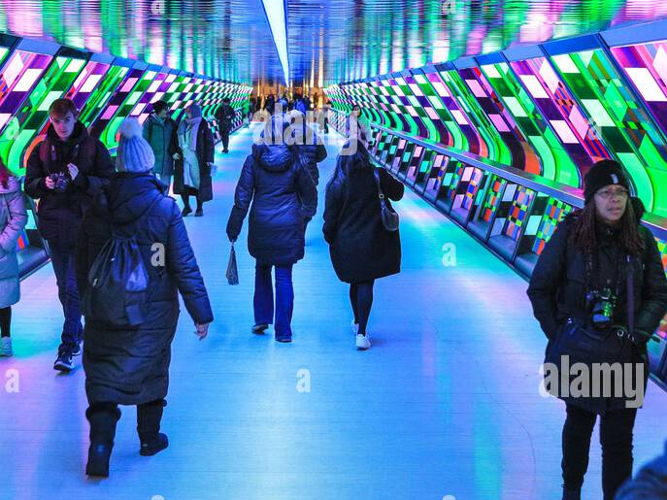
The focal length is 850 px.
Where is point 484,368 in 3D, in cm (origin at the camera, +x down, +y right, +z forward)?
(81, 105, 606)

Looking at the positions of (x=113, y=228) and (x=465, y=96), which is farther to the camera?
(x=465, y=96)

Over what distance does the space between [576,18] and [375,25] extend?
1573 millimetres

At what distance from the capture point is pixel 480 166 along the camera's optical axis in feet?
38.5

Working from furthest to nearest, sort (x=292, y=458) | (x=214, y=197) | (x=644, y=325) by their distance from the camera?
(x=214, y=197), (x=292, y=458), (x=644, y=325)

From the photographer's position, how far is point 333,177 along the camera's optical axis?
6.39m

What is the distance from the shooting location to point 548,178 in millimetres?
10864

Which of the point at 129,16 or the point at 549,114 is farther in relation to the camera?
the point at 549,114

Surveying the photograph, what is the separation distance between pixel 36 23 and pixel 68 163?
2.46 metres

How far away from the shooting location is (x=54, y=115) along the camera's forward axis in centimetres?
521

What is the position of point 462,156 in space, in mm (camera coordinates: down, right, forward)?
(-1419, 1951, 12928)

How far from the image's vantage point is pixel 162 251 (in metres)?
4.18

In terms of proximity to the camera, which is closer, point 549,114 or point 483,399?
point 483,399

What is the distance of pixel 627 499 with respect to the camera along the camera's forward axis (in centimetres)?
170

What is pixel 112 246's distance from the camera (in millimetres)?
4117

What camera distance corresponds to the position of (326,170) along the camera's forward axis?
61.7ft

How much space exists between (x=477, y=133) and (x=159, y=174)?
5161 millimetres

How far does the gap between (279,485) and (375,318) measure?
3.17 metres

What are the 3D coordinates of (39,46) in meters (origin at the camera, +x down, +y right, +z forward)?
(-2.20, -3.18, 8.97)

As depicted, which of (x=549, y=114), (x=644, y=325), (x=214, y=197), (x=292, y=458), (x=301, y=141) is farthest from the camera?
(x=214, y=197)

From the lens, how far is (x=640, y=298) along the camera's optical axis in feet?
11.8

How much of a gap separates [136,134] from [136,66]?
992cm

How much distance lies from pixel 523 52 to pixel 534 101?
41.0 inches
